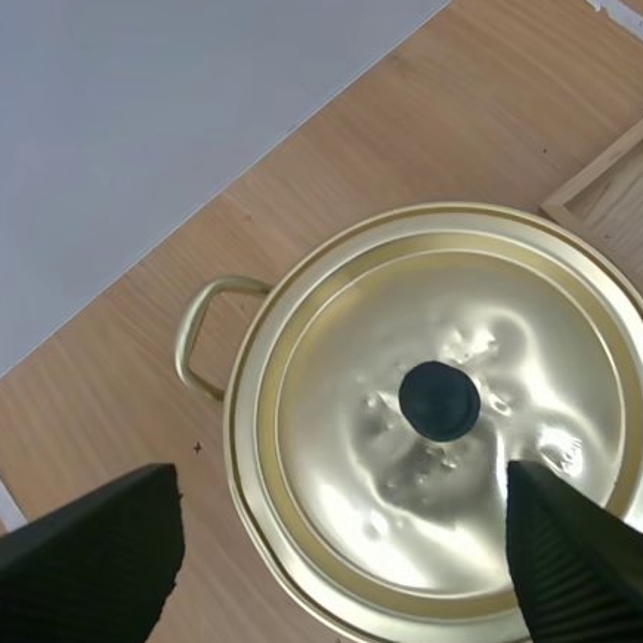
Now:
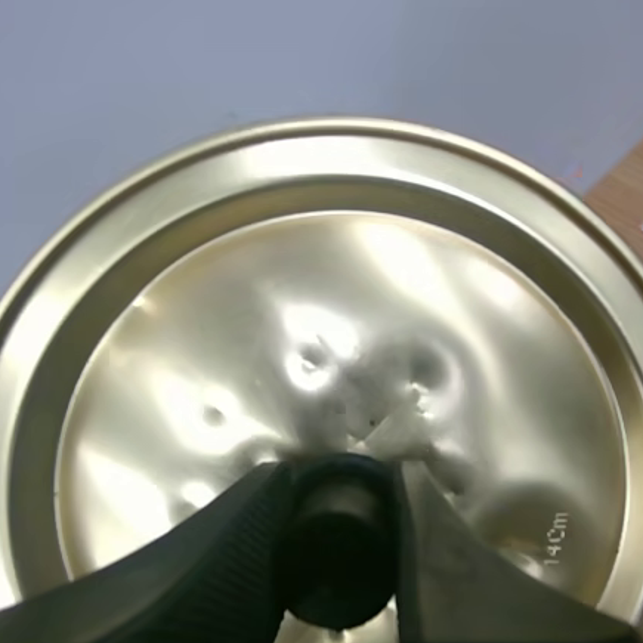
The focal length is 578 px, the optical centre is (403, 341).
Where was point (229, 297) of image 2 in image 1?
out of view
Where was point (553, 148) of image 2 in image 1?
out of view
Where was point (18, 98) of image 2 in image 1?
out of view
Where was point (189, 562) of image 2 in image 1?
on the gripper
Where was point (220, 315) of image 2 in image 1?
out of view
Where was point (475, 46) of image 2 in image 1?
out of view
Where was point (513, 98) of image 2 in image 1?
out of view
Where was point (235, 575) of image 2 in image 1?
on the gripper
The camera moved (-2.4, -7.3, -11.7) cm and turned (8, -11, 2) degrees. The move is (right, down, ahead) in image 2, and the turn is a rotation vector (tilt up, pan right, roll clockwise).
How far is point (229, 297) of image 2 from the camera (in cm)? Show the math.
Same point in image 1: out of view, so can't triangulate
Estimated depth: about 14.1 cm
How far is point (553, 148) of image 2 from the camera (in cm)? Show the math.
Same point in image 1: out of view, so can't triangulate
Estimated depth: about 41.7 cm
